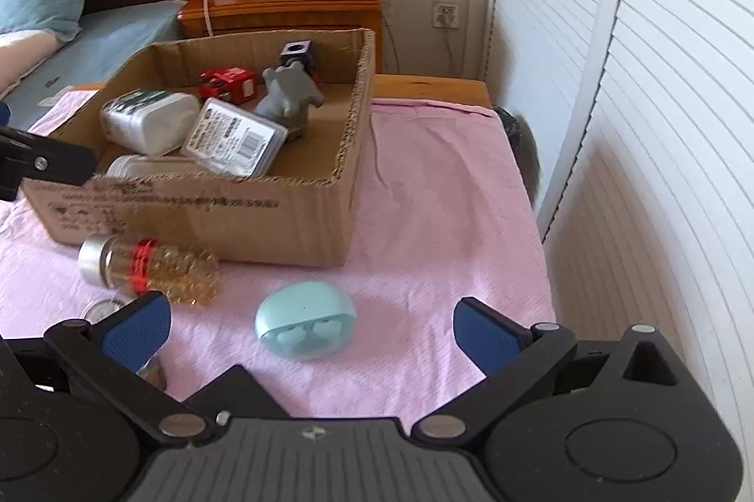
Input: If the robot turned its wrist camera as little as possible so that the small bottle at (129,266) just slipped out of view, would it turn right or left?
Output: Right
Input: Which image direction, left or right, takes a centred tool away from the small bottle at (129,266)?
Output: Right
